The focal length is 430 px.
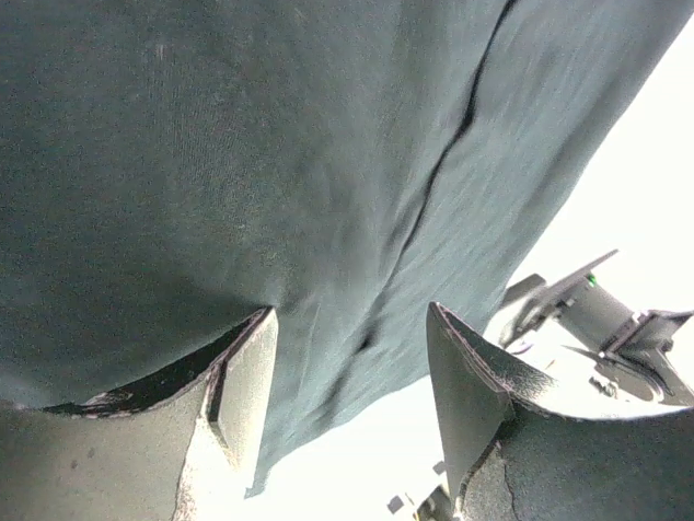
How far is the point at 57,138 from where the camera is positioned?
7.8cm

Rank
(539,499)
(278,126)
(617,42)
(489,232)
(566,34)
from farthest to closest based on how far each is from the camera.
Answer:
(489,232)
(617,42)
(566,34)
(278,126)
(539,499)

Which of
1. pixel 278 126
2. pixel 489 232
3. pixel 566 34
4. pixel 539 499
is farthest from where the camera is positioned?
pixel 489 232

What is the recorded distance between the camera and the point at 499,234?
9.59 inches

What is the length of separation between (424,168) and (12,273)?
12.6cm

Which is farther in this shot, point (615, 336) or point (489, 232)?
point (615, 336)

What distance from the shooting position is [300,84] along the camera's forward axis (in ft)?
0.34

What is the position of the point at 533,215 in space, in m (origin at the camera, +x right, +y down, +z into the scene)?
(0.113, -0.028, 0.258)

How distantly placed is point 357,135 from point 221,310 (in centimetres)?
6.9

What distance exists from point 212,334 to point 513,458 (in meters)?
0.10

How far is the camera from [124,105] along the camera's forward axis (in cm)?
8.1

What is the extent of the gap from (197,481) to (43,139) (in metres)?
0.07

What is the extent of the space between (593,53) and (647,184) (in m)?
0.30

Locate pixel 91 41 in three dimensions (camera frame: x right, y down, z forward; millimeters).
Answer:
(-43, -37, 71)

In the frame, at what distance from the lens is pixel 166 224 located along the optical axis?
0.341ft

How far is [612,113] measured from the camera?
0.759 ft

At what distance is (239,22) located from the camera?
8.4cm

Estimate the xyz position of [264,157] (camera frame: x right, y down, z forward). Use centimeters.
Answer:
(-2.1, -2.6, 11.0)

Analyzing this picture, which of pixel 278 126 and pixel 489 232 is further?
pixel 489 232

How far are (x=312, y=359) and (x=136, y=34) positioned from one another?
0.484ft

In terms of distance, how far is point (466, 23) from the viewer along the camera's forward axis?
122 mm

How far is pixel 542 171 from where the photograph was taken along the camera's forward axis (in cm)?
22.9

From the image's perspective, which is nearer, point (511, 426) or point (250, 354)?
point (511, 426)
